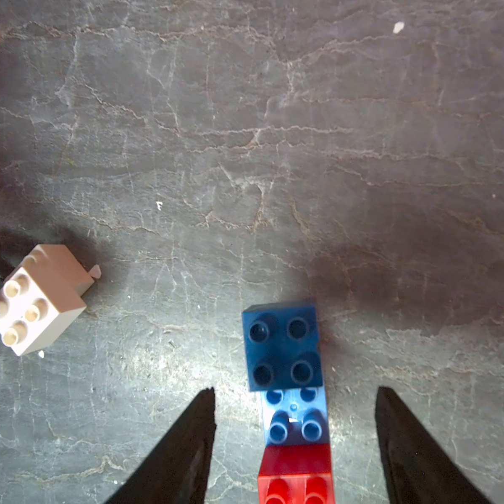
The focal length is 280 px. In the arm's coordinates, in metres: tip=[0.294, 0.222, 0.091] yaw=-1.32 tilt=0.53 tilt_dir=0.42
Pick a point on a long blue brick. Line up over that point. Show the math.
Long blue brick: pixel (294, 421)
Spot straight below the gripper: (298, 384)
Error right in the picture: about -0.003 m
Error up in the picture: about -0.023 m
Picture right, in the arm's axes = (cos(yaw), sin(yaw)) = (cos(-1.32), sin(-1.32)) = (0.248, -0.969)
Picture up, in the arm's axes = (-sin(yaw), cos(yaw)) = (0.969, 0.248)
Move = error right * picture right + error up * picture up = -0.003 * (0.248, -0.969) + (-0.023) * (0.969, 0.248) = (-0.023, -0.003) m
New position = tip + move = (0.294, 0.222) + (-0.023, -0.003) = (0.271, 0.219) m
Distance to move = sqrt((-0.023)^2 + (-0.003)^2) = 0.023 m
Already lined up (within 0.02 m)? 0.023 >= 0.02, so no
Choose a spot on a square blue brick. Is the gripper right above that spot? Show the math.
Square blue brick: pixel (281, 345)
Spot straight below the gripper: (298, 384)
Error right in the picture: about -0.007 m
Error up in the picture: about 0.014 m
Picture right, in the arm's axes = (cos(yaw), sin(yaw)) = (cos(-1.32), sin(-1.32)) = (0.248, -0.969)
Picture up, in the arm's axes = (-sin(yaw), cos(yaw)) = (0.969, 0.248)
Move = error right * picture right + error up * picture up = -0.007 * (0.248, -0.969) + 0.014 * (0.969, 0.248) = (0.012, 0.010) m
New position = tip + move = (0.294, 0.222) + (0.012, 0.010) = (0.306, 0.232) m
Distance to move = sqrt(0.012^2 + 0.010^2) = 0.016 m
Lined up (within 0.02 m)? 0.016 < 0.02, so yes
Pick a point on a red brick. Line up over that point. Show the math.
Red brick: pixel (294, 476)
Spot straight below the gripper: (298, 384)
Error right in the picture: about -0.001 m
Error up in the picture: about -0.037 m
Picture right, in the arm's axes = (cos(yaw), sin(yaw)) = (cos(-1.32), sin(-1.32)) = (0.248, -0.969)
Picture up, in the arm's axes = (-sin(yaw), cos(yaw)) = (0.969, 0.248)
Move = error right * picture right + error up * picture up = -0.001 * (0.248, -0.969) + (-0.037) * (0.969, 0.248) = (-0.036, -0.008) m
New position = tip + move = (0.294, 0.222) + (-0.036, -0.008) = (0.258, 0.214) m
Distance to move = sqrt((-0.036)^2 + (-0.008)^2) = 0.037 m
Already lined up (within 0.02 m)? 0.037 >= 0.02, so no
